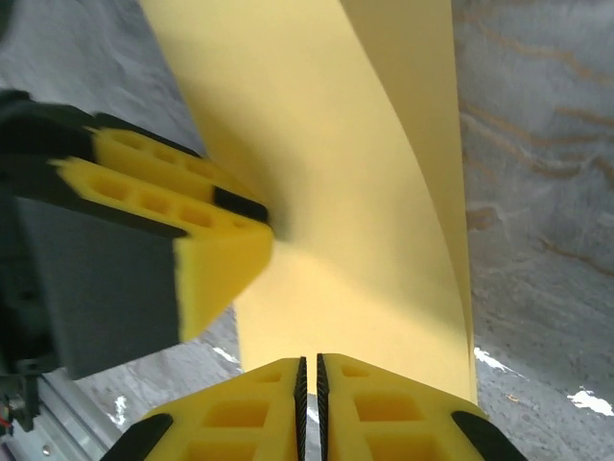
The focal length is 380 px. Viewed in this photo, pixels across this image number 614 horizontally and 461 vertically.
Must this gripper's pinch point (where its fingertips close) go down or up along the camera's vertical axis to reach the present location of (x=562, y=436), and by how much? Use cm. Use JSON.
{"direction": "down", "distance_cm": 1.8}

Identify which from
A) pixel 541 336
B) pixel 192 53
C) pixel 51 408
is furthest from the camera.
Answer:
pixel 51 408

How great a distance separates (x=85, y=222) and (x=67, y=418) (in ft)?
0.998

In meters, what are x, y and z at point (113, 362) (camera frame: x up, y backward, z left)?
(-0.038, -0.106, 0.056)

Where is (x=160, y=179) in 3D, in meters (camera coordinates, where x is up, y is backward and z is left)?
(0.017, -0.123, 0.049)

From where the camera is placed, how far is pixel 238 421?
70mm

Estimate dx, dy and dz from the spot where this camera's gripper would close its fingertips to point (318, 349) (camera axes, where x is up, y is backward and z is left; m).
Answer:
(-0.008, -0.045, -0.003)

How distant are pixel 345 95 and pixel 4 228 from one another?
0.319 ft

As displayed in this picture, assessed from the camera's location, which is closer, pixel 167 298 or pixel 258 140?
pixel 167 298

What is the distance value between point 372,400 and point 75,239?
7.4cm

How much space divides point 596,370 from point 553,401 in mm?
14

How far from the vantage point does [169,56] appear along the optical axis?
0.158 meters

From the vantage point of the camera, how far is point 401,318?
4.62 inches

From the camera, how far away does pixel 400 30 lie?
10.4 cm

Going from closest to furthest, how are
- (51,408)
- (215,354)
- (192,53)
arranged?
1. (192,53)
2. (215,354)
3. (51,408)

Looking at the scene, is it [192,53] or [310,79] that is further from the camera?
[192,53]

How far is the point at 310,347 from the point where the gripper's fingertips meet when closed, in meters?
0.049

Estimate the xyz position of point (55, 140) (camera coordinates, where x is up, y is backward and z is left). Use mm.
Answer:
(27, -112, 77)

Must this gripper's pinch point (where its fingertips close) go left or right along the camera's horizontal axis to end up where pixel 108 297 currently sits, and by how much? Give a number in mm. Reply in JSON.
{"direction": "left", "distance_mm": 52}

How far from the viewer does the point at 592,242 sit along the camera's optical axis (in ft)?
0.284

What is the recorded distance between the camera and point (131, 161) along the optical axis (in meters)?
0.119

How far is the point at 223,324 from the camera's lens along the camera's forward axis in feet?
0.552

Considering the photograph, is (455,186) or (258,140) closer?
(455,186)

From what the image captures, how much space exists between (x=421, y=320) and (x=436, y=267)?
1.8 cm

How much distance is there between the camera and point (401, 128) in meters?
0.108

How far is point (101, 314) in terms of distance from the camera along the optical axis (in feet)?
0.319

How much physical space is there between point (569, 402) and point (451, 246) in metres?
0.049
